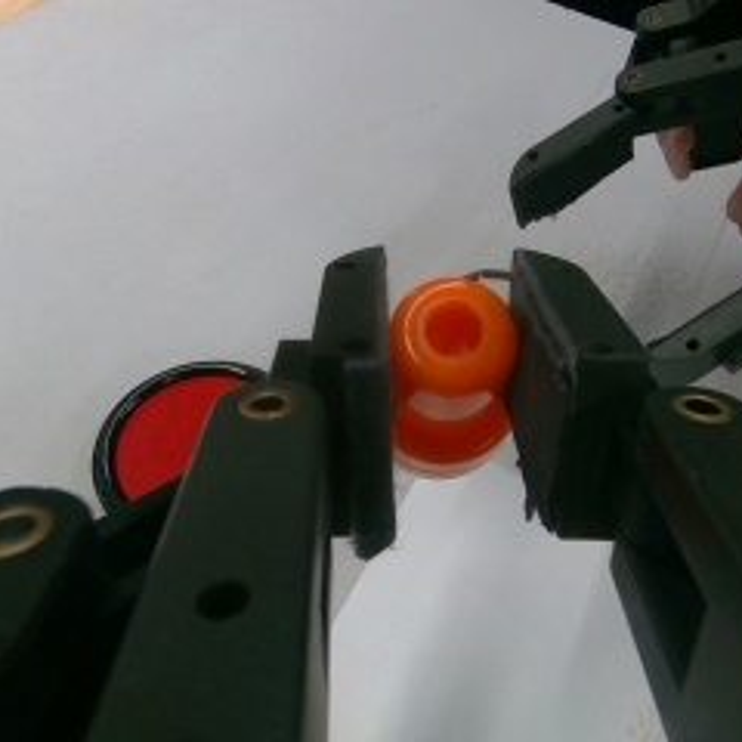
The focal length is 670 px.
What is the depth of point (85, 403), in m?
0.23
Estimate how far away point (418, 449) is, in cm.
11.1
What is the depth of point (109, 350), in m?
0.24
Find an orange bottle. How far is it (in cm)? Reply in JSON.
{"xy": [452, 372], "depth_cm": 10.4}
